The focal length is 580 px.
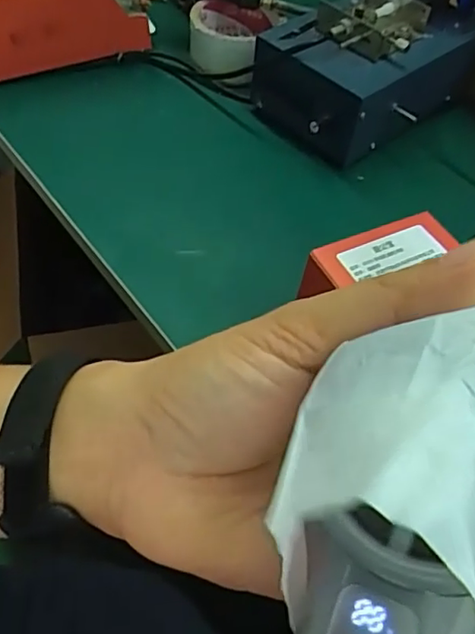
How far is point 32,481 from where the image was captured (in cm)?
18.7

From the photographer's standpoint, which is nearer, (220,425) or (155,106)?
(220,425)

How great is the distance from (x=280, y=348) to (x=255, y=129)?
387 mm

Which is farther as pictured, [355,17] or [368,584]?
[355,17]

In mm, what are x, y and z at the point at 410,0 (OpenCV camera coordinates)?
(143, -261, 471)

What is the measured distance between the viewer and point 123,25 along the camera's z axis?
519 millimetres

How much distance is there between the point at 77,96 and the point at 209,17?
156 mm

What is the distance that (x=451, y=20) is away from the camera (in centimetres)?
47.9

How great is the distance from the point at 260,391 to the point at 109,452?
0.174 feet

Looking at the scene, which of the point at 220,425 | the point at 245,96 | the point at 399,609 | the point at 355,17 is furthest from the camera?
the point at 245,96

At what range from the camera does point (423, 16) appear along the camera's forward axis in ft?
1.52

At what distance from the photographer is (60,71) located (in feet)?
1.74

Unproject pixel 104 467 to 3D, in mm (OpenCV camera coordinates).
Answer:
(-41, 46, 178)

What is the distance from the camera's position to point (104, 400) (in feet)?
0.60

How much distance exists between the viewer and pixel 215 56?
54.0cm

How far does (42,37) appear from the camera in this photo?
50.6 cm

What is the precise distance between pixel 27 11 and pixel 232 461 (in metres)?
0.47

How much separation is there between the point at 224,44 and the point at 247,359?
43.7 cm

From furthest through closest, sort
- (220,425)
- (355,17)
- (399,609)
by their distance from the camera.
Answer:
(355,17)
(220,425)
(399,609)

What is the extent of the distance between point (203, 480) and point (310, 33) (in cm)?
41.8

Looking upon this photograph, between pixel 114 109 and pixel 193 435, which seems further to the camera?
pixel 114 109

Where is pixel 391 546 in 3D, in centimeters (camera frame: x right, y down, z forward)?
(3.3, 4.9, 12.5)

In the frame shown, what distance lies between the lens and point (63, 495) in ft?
0.61
